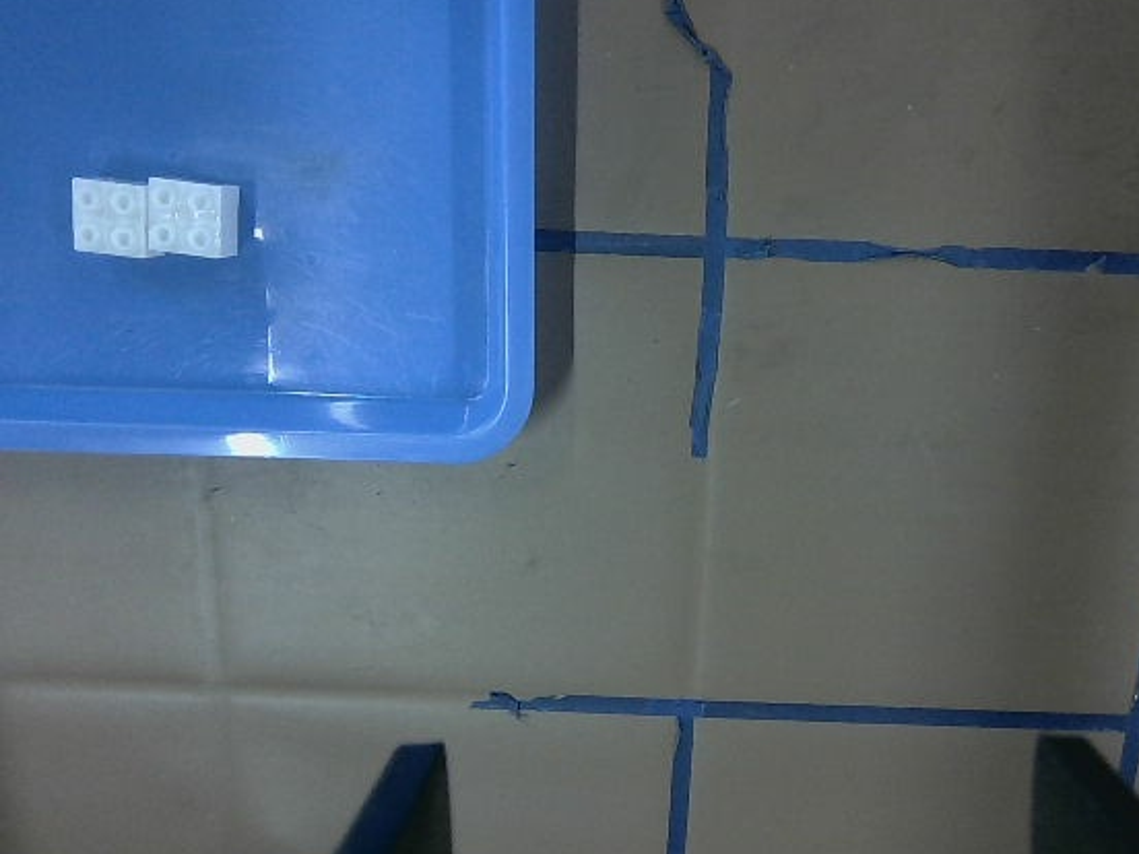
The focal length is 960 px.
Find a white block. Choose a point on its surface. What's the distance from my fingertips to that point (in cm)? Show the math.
Where the fingertips would meet: at (735, 760), depth ≈ 16.0 cm
White block: at (190, 217), depth ≈ 41.9 cm
Forward = object depth - fingertip depth = 41.9 - 16.0 = 25.9 cm
Right of the fingertips ≈ -21.9 cm
Down from the fingertips ≈ -14.4 cm
Distance = √(forward² + right² + down²) = √(25.9² + (-21.9)² + (-14.4)²) = 36.8 cm
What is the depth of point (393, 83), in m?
0.425
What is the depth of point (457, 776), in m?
0.511
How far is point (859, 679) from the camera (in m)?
0.498
